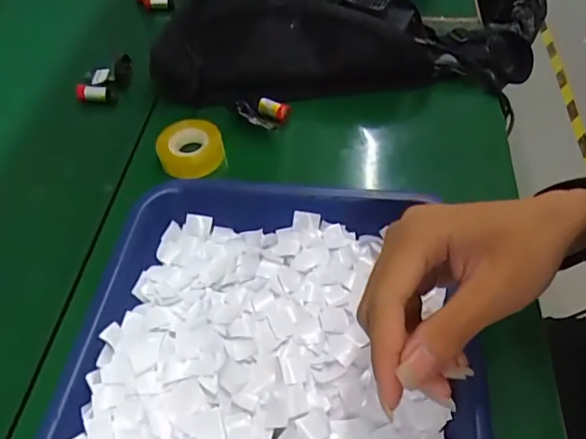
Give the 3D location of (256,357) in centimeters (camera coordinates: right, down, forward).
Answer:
(-2.2, 8.4, 29.8)

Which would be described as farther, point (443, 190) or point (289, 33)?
point (289, 33)

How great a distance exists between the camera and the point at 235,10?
48.2 centimetres

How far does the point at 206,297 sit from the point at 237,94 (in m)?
0.243

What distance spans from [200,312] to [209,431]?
0.256 ft

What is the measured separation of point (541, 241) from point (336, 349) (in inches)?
5.44

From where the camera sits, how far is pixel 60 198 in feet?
1.390

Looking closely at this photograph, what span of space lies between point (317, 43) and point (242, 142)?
0.401 ft

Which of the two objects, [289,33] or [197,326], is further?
[289,33]

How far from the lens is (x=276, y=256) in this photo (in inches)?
14.34

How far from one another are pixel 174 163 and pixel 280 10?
190mm

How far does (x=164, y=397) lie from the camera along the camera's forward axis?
29.1 centimetres

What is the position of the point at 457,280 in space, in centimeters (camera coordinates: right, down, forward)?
(7.9, 2.9, 23.5)

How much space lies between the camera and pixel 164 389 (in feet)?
0.965

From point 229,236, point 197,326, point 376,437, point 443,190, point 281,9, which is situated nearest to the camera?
point 376,437

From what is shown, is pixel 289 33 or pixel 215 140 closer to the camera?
pixel 215 140

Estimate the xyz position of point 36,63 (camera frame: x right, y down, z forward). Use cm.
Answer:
(-34.0, -20.7, 65.9)

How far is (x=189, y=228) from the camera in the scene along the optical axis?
0.390 m

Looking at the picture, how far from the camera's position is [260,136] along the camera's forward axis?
1.656 feet

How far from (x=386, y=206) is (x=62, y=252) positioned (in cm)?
27.3

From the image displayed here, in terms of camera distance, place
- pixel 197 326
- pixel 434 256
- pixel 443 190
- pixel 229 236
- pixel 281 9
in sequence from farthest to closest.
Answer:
pixel 281 9, pixel 443 190, pixel 229 236, pixel 197 326, pixel 434 256

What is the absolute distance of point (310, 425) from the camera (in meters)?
0.277

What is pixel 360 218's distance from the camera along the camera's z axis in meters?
0.374
